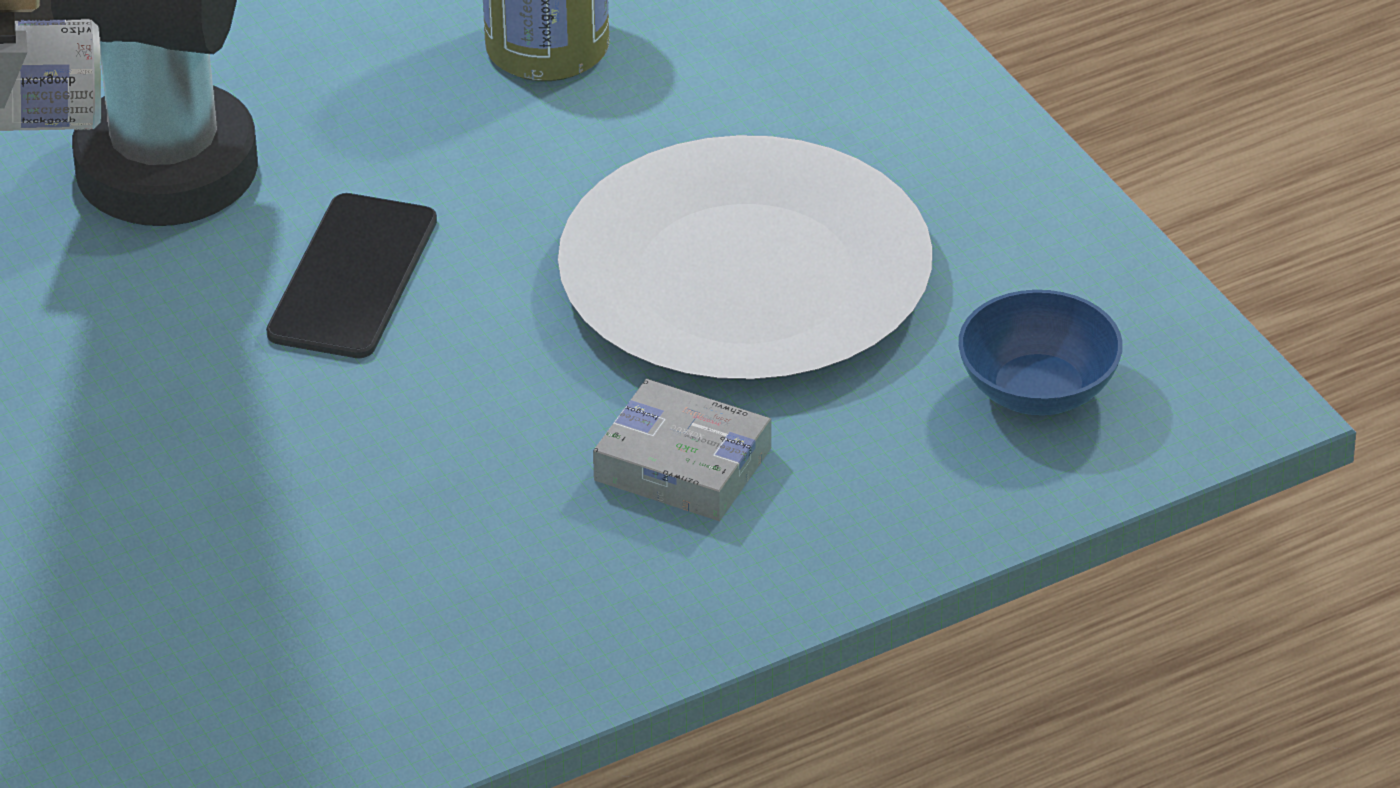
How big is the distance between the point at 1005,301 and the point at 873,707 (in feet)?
2.703

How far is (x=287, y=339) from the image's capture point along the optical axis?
3417 mm

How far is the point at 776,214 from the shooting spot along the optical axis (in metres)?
3.509

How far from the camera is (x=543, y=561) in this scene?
10.723 ft

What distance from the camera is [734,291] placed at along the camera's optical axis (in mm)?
3451

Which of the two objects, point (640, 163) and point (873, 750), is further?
point (873, 750)

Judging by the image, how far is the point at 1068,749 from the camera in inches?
162.07

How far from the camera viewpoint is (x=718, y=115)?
3595 mm

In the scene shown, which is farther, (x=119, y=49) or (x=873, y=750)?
(x=873, y=750)

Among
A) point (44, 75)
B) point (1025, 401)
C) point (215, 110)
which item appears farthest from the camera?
point (215, 110)

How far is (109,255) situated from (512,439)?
1.086 feet

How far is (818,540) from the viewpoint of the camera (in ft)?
10.758

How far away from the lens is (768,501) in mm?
3306

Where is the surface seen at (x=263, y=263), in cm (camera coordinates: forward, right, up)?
(348.5, -29.1, 8.7)

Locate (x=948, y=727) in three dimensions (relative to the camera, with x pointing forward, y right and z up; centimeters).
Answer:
(413.6, 19.6, -26.4)

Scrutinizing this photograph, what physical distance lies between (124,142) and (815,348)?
493 mm

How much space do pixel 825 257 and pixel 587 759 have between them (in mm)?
466
